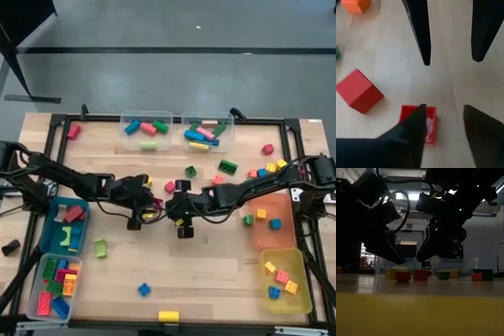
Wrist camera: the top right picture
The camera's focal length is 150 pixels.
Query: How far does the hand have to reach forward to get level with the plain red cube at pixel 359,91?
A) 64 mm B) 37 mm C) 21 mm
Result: B)
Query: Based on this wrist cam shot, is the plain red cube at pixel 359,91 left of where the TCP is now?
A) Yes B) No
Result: A)
